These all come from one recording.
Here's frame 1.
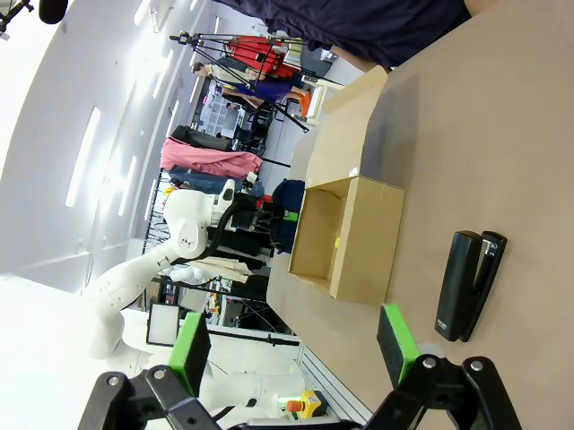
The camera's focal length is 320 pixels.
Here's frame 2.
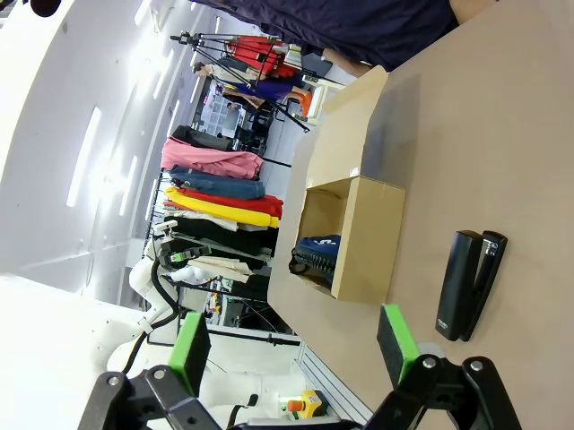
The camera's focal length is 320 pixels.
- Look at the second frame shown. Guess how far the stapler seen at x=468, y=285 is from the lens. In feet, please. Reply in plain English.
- Close to 0.9 feet.
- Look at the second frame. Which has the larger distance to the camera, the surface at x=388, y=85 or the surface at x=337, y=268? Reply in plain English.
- Looks like the surface at x=388, y=85.
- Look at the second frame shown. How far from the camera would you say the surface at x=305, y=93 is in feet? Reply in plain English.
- 13.8 feet or so.
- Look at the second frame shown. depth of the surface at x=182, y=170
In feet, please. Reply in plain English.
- That's 7.0 feet.
